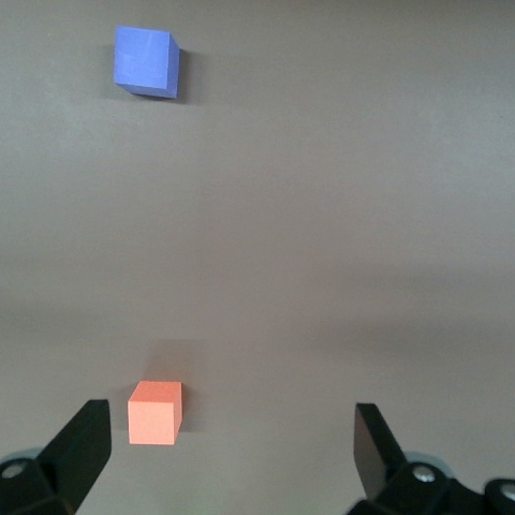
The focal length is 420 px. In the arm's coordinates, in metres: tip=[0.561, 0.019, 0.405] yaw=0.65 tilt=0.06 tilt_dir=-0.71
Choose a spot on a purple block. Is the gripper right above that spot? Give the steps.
Purple block: pixel (145, 60)
Spot straight below the gripper: (248, 250)
Gap right in the picture ~ -0.110 m
Gap up in the picture ~ 0.224 m
Picture right, in the arm's axes = (cos(yaw), sin(yaw)) = (cos(0.65), sin(0.65)) = (0.796, 0.605)
Picture up, in the arm's axes = (-sin(yaw), cos(yaw)) = (-0.605, 0.796)
Move = gap right * picture right + gap up * picture up = -0.110 * (0.796, 0.605) + 0.224 * (-0.605, 0.796) = (-0.223, 0.112) m
New position = tip + move = (0.561, 0.019) + (-0.223, 0.112) = (0.338, 0.131) m
Distance to move = sqrt((-0.223)**2 + 0.112**2) = 0.250 m
Lined up (within 0.02 m)? 0.250 >= 0.02, so no
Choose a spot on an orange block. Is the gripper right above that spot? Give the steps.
Orange block: pixel (155, 412)
Spot straight below the gripper: (248, 250)
Gap right in the picture ~ -0.127 m
Gap up in the picture ~ -0.206 m
Picture right, in the arm's axes = (cos(yaw), sin(yaw)) = (cos(0.65), sin(0.65)) = (0.796, 0.605)
Picture up, in the arm's axes = (-sin(yaw), cos(yaw)) = (-0.605, 0.796)
Move = gap right * picture right + gap up * picture up = -0.127 * (0.796, 0.605) + (-0.206) * (-0.605, 0.796) = (0.024, -0.241) m
New position = tip + move = (0.561, 0.019) + (0.024, -0.241) = (0.585, -0.222) m
Distance to move = sqrt(0.024**2 + (-0.241)**2) = 0.242 m
Lined up (within 0.02 m)? 0.242 >= 0.02, so no
